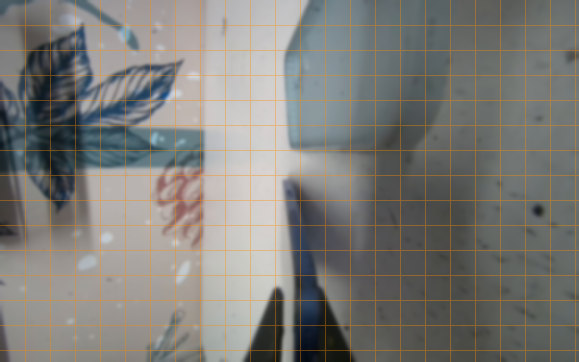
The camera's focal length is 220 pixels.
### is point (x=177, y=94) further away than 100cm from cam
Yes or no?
No

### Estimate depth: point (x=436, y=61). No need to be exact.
10cm

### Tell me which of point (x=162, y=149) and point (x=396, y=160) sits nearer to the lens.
Point (x=396, y=160)

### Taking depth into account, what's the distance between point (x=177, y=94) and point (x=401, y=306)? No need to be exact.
55cm

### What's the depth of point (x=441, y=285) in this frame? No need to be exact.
10cm

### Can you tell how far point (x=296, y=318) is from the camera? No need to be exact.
7cm

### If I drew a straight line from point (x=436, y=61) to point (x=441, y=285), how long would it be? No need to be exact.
10cm

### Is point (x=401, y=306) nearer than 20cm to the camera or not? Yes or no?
Yes

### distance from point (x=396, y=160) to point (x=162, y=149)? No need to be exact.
53cm

